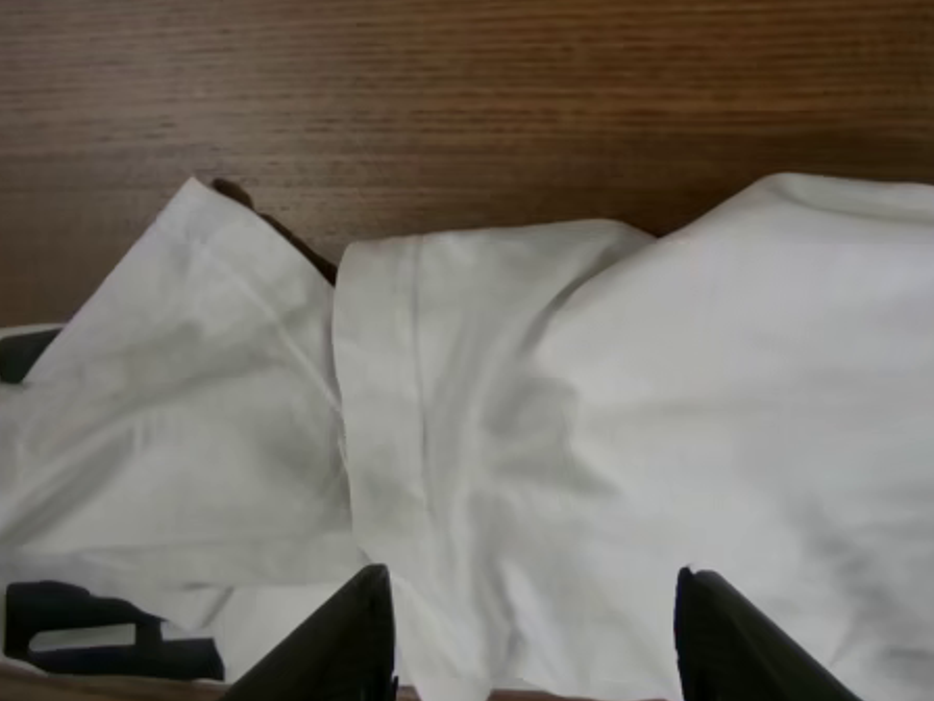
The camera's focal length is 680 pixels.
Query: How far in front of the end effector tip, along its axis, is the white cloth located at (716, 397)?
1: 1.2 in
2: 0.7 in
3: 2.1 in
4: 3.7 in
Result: 4: 3.7 in
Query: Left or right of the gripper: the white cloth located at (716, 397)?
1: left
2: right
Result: 2: right
